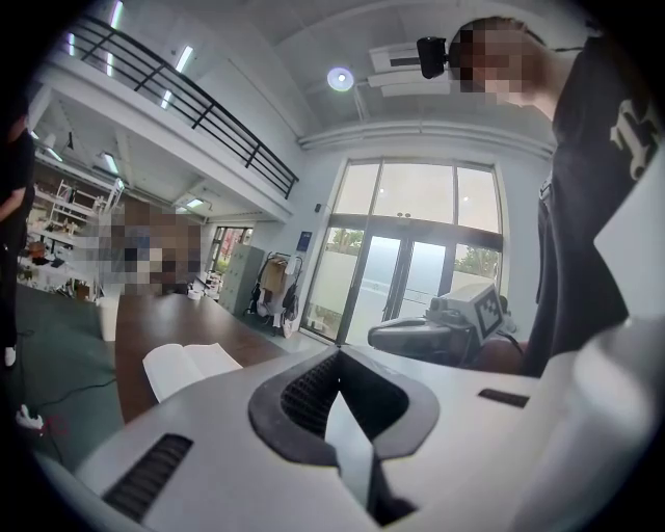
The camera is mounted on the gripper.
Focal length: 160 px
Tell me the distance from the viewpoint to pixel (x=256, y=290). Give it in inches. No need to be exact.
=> 124 in
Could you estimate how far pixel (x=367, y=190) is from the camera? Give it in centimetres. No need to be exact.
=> 332 cm
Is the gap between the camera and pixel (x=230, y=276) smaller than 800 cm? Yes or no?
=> Yes
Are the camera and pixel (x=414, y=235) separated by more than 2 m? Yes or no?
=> Yes
